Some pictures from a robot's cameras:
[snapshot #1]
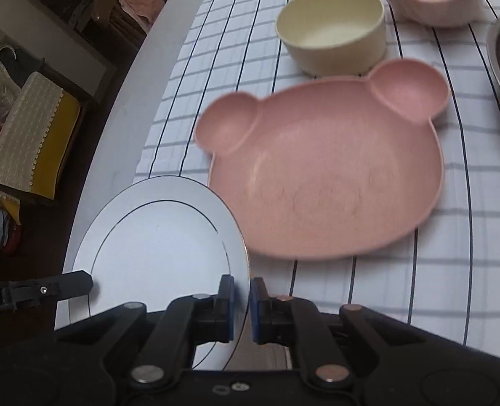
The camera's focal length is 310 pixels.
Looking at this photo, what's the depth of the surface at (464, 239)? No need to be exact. 192 mm
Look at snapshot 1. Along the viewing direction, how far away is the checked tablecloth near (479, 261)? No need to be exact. 182 mm
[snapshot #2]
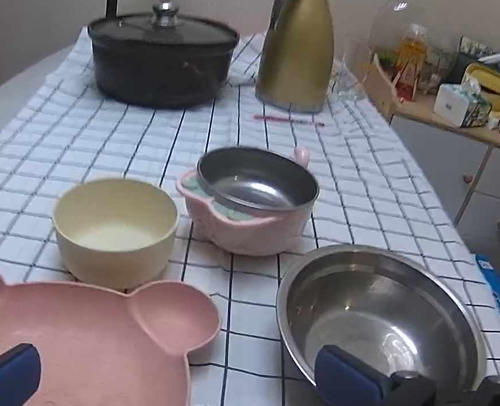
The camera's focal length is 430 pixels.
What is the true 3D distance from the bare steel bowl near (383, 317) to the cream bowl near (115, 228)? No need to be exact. 274 mm
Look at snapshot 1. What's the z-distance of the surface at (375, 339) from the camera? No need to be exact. 68 mm
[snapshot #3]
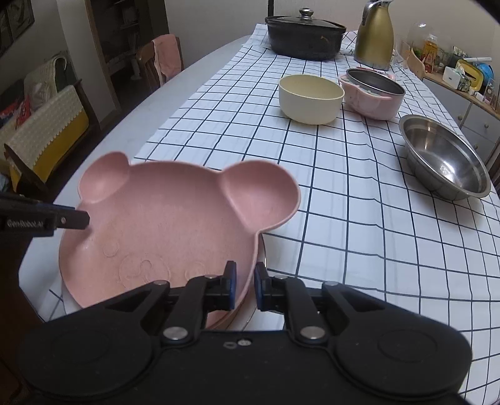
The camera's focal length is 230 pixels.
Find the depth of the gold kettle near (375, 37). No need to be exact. 512 mm
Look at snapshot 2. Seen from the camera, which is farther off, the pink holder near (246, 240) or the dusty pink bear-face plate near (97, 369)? the pink holder
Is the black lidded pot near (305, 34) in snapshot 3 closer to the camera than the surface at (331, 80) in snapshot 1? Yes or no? no
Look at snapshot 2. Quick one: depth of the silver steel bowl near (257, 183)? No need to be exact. 474 mm
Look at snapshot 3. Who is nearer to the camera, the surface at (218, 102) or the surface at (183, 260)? the surface at (183, 260)
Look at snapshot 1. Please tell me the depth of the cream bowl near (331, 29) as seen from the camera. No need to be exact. 306 mm
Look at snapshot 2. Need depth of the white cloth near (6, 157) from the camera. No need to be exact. 496 mm
